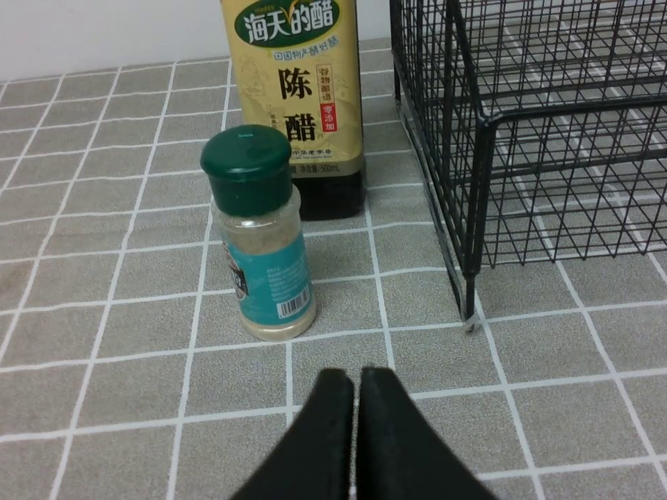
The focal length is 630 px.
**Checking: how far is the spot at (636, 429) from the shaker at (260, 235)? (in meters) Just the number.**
0.171

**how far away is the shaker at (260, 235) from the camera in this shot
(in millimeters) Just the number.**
257

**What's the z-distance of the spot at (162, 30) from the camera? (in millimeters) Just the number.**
536

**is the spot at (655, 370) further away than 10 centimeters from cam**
yes

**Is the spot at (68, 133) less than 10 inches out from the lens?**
no

